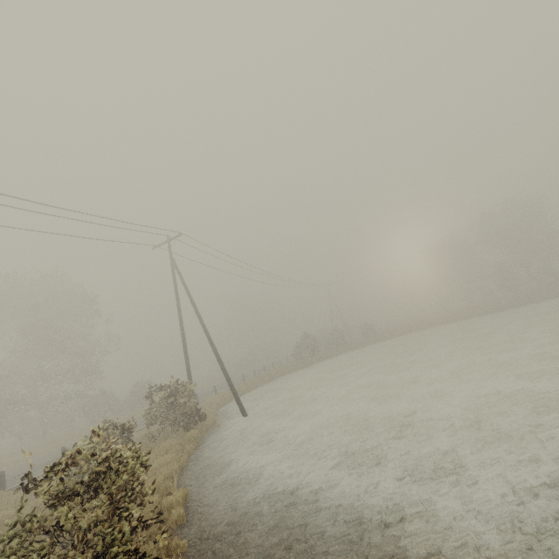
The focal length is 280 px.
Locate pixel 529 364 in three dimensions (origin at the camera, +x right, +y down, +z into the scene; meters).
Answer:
(10.47, 3.56, 11.70)

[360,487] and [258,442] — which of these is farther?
[258,442]

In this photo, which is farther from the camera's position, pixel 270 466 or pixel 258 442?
pixel 258 442

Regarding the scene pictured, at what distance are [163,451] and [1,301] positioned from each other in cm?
3032

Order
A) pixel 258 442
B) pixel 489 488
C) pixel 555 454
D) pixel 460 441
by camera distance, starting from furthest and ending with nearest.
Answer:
pixel 258 442
pixel 460 441
pixel 555 454
pixel 489 488

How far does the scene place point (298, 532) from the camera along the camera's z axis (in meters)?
5.11

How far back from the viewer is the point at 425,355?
64.4 ft

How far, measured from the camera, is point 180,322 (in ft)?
60.2

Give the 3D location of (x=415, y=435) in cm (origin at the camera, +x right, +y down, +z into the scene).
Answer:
(386, 443, 793)

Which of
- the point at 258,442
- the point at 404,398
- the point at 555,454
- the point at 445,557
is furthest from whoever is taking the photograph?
the point at 404,398

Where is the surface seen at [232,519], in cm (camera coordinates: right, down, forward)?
(-101, 520, 607)

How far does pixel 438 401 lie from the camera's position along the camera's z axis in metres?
10.3

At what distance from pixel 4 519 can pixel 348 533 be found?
11.1 meters

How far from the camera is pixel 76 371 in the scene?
29.2 m

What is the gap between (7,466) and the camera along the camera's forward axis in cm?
2036

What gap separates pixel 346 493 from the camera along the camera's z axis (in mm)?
5957

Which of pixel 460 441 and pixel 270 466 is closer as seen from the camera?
pixel 460 441

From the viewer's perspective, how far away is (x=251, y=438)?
1153cm

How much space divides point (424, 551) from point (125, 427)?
9275 mm

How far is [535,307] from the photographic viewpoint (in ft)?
90.4

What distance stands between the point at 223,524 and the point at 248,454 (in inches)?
155
